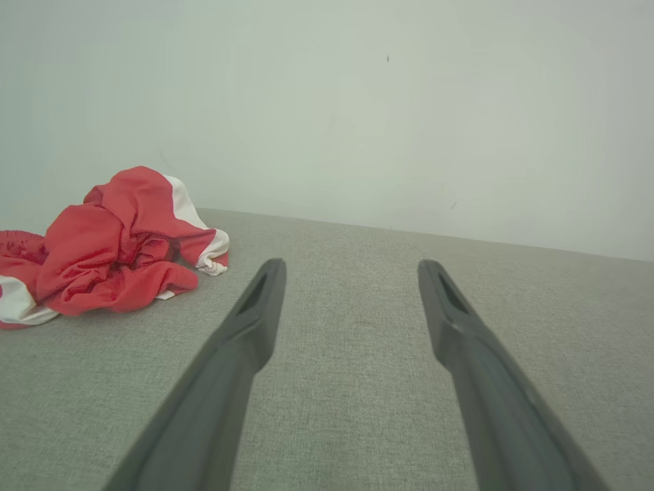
Operator: Determine the additional camera distance of point [293, 59] over point [188, 472].
Robot: About 0.525 m
Operator: Judging by depth only, is point [441, 459] nearer to the viewer than point [196, 43]?
Robot: Yes
Operator: Tell me the distance from the camera to point [136, 58].
Robot: About 0.587 m
Operator: Estimate depth: point [486, 91].
Robot: About 0.580 m
